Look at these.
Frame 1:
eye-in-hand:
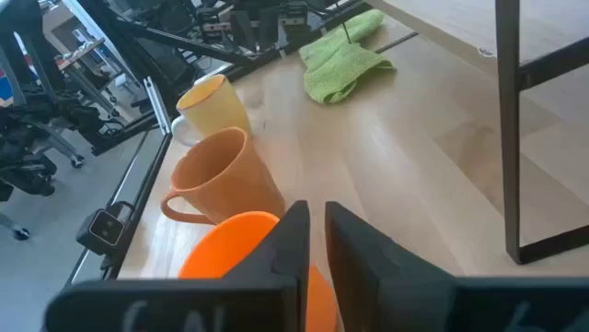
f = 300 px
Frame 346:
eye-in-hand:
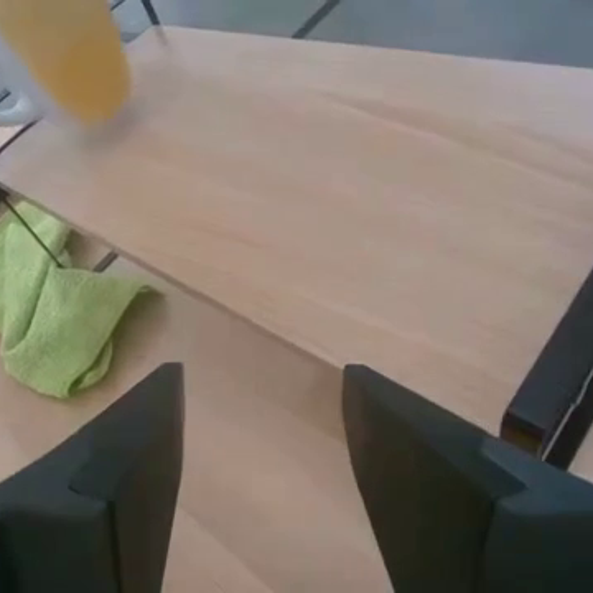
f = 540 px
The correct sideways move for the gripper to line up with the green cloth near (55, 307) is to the left.
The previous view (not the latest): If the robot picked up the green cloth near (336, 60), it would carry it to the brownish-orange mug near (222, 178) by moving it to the left in the frame.
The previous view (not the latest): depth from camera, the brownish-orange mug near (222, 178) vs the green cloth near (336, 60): closer
